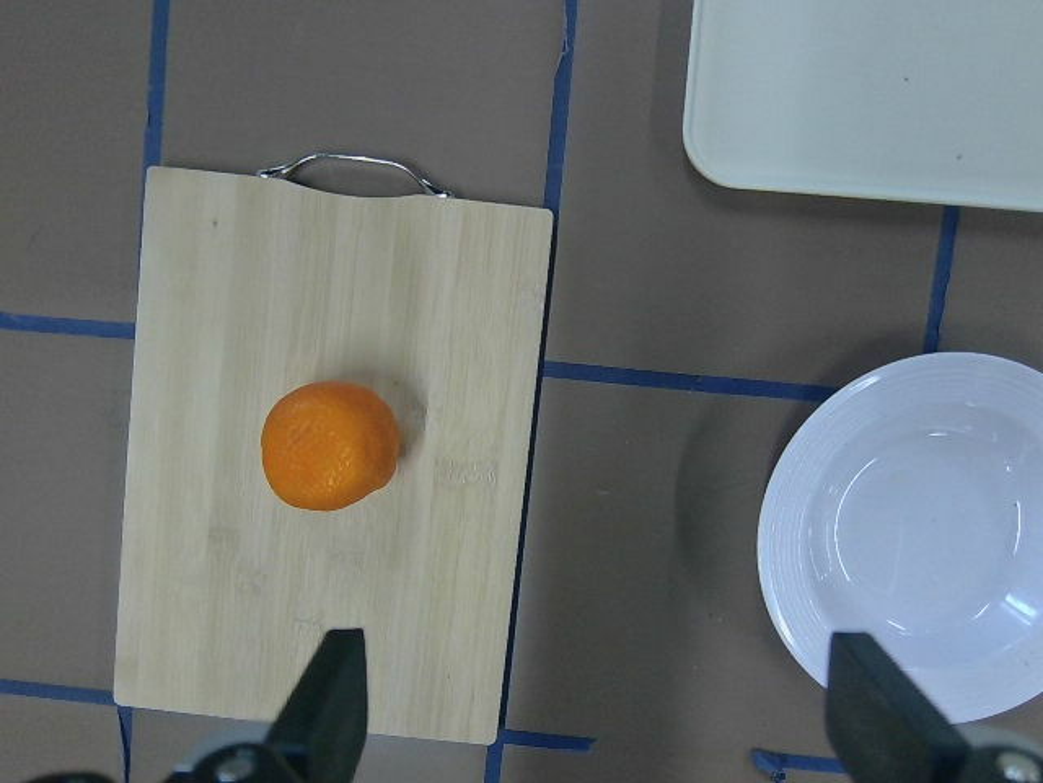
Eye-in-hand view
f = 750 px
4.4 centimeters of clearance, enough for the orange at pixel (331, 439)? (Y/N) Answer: N
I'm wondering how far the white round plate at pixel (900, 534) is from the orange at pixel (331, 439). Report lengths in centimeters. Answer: about 35.2 centimeters
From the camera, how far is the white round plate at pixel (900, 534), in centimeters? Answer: about 47.3 centimeters
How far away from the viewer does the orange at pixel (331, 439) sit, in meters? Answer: about 0.407 meters
